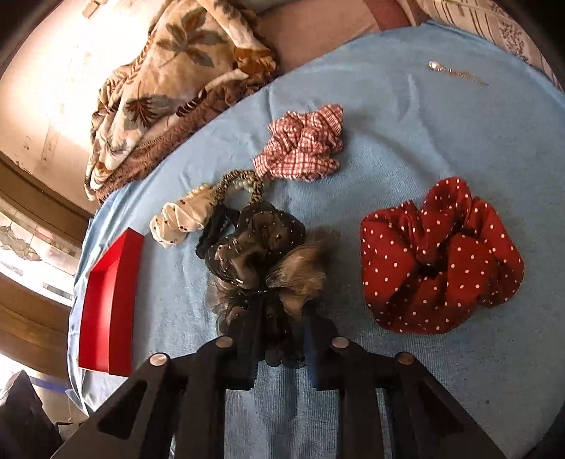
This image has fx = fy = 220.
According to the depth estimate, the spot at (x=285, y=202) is 0.181 m from the camera.
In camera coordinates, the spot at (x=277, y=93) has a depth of 0.290 m.
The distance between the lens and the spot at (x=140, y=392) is 0.047 m.
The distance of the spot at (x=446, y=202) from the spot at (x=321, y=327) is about 0.084 m.
